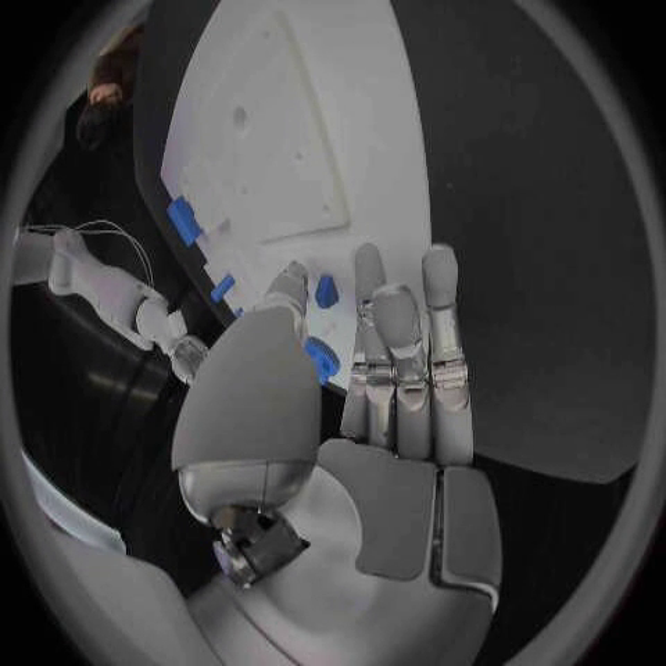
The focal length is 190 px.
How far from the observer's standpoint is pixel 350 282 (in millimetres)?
147

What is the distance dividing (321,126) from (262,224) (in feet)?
0.30

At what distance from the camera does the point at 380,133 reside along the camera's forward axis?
2.84 inches

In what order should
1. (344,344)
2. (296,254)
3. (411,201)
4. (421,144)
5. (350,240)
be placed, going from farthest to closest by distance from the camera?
(344,344)
(296,254)
(350,240)
(411,201)
(421,144)

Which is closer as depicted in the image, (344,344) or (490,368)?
(490,368)

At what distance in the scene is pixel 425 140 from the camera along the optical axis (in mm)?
66

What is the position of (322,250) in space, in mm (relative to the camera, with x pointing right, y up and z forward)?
(-11, 52, 141)

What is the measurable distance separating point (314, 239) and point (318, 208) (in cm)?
2.9

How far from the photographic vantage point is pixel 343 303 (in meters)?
0.17

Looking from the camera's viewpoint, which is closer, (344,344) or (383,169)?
(383,169)

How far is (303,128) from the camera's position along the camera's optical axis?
0.263ft

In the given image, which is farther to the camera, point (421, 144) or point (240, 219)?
point (240, 219)

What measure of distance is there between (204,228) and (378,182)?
220 mm

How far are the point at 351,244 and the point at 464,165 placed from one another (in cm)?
8.2

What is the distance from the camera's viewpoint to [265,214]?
140mm

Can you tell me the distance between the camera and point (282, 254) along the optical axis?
171 millimetres

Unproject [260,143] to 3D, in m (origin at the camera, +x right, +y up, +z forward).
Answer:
(-0.052, 0.104, 0.097)

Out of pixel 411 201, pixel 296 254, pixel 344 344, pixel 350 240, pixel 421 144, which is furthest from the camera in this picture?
pixel 344 344

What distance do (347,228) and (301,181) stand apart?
0.04 metres

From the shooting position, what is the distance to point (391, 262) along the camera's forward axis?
0.389ft

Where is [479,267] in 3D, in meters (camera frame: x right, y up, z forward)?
(0.086, 0.032, 0.090)

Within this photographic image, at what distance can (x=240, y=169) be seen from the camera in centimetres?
12.1

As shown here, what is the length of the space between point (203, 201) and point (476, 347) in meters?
0.29
